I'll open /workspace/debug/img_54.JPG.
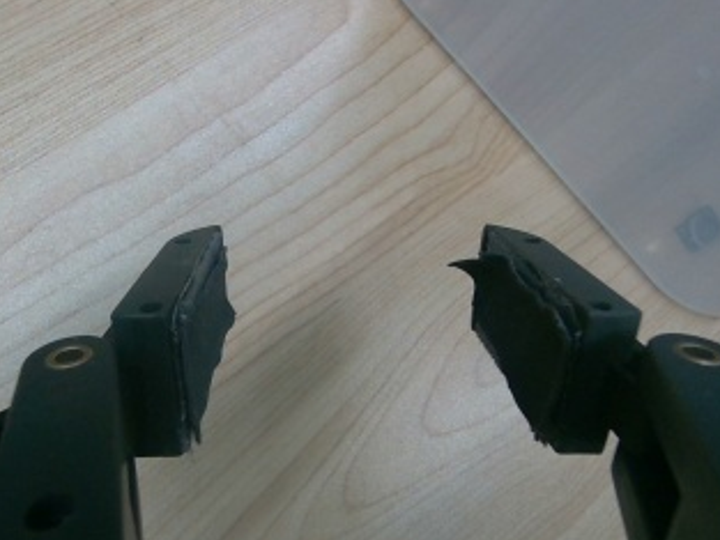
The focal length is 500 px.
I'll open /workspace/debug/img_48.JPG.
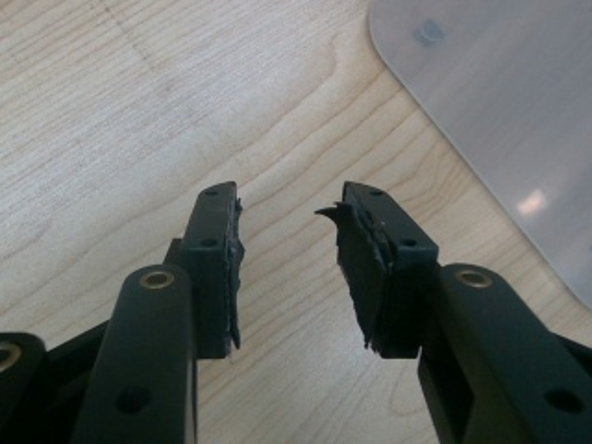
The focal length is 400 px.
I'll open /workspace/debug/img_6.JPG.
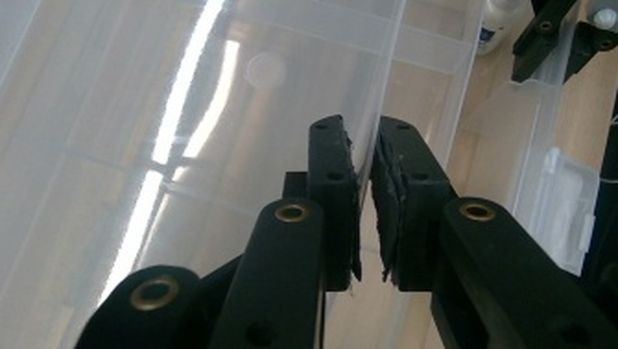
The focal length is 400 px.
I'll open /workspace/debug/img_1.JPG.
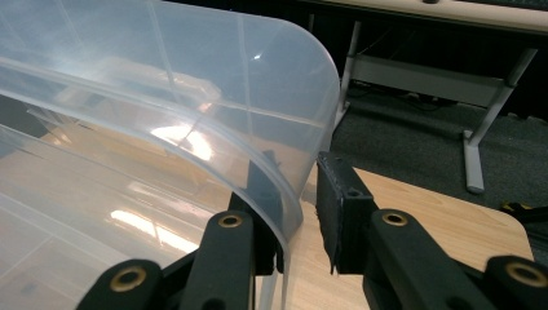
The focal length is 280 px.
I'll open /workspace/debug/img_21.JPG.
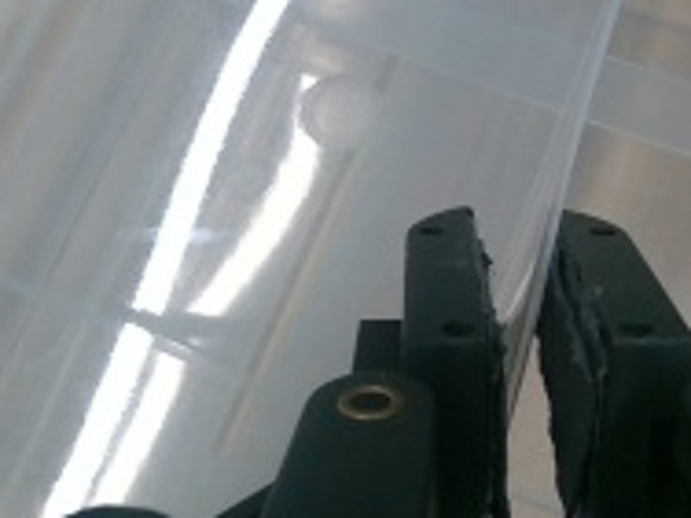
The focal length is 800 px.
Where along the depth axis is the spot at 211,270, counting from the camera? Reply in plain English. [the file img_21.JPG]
The z-distance from the camera to the spot at 211,270 is 298 millimetres.
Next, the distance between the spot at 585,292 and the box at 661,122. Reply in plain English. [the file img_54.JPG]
Going straight from the spot at 585,292 to the box at 661,122 covers 134 millimetres.
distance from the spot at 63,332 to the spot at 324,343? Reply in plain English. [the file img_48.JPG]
The distance of the spot at 63,332 from the spot at 324,343 is about 92 millimetres.
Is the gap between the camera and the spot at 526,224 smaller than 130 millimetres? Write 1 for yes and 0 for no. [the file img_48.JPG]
0
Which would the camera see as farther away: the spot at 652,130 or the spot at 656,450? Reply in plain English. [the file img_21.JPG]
Given the spot at 652,130 and the spot at 656,450, the farther one from the lens is the spot at 652,130.
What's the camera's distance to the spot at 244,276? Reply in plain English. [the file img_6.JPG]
Along the camera's viewing axis, the spot at 244,276 is 62 millimetres out.
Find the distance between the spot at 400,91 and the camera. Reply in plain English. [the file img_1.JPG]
Looking through the camera, the spot at 400,91 is about 1905 millimetres away.
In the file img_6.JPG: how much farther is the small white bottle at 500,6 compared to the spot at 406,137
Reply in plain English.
Relative to the spot at 406,137, the small white bottle at 500,6 is further back by 130 millimetres.
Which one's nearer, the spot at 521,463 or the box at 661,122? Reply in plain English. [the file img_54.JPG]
Out of the spot at 521,463 and the box at 661,122, closest to the camera is the spot at 521,463.
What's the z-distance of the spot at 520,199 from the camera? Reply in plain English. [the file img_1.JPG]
The range from the camera to the spot at 520,199 is 1292 millimetres.
